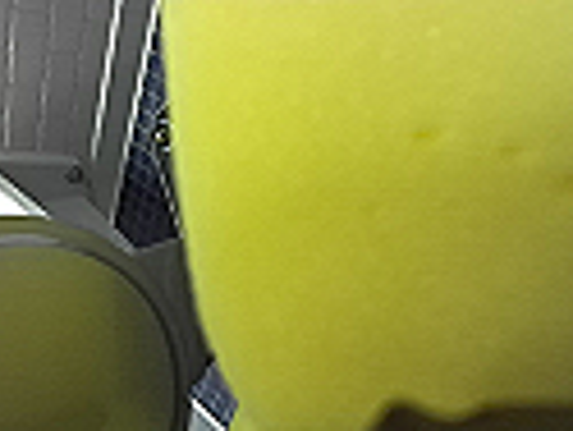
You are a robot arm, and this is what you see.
**I'd like to know which is nearer the camera: the spot at (89, 291) or the spot at (121, 66).**
the spot at (89, 291)

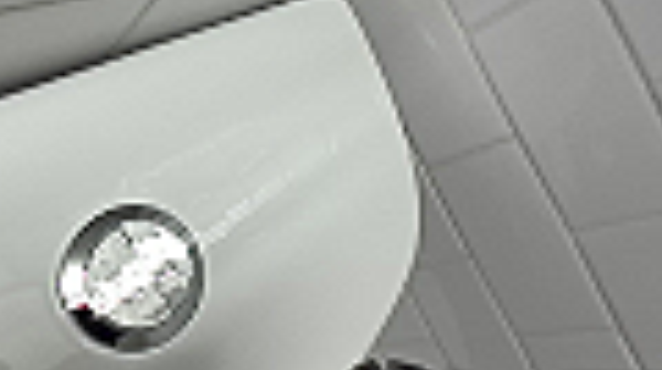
**I'd like to know which is nearer the camera: the spot at (206, 151) or the flush button near (129, 278).**
the flush button near (129, 278)

